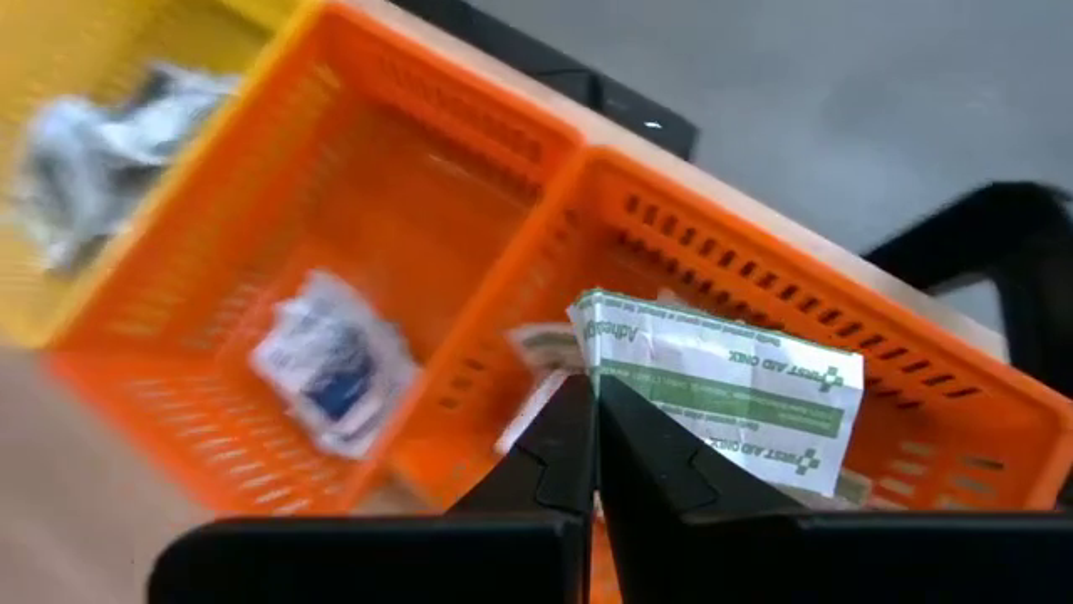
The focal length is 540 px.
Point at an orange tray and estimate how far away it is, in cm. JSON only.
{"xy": [371, 173], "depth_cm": 23.4}
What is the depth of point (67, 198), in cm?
21.8
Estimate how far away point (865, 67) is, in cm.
108.8
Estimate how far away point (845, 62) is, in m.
1.093
